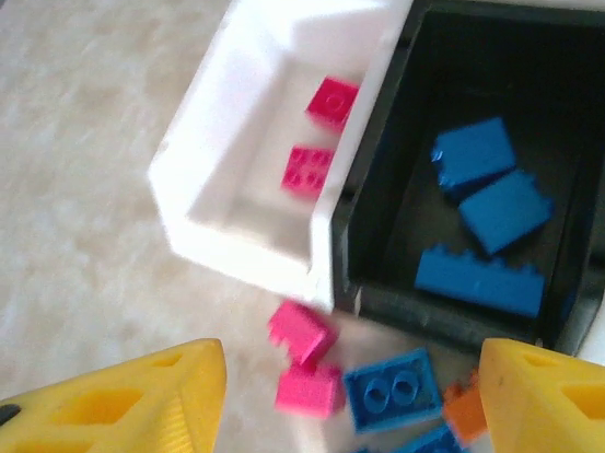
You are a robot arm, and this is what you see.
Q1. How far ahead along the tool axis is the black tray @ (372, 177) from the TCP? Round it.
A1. 0.13 metres more.

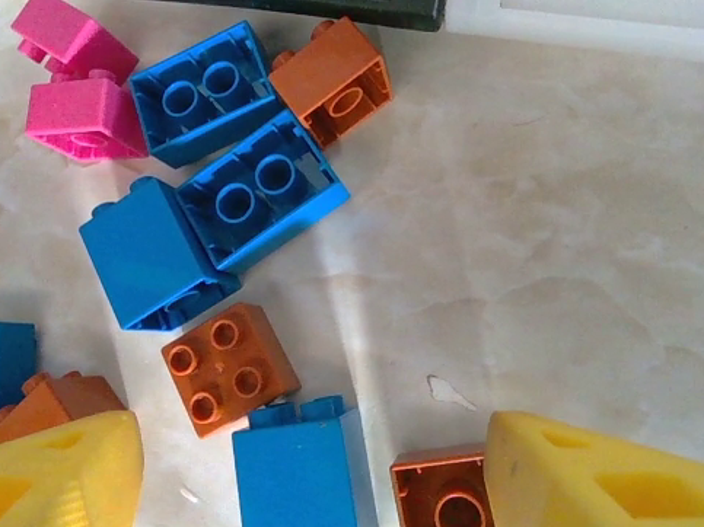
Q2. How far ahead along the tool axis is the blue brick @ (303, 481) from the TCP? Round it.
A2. 0.04 metres more.

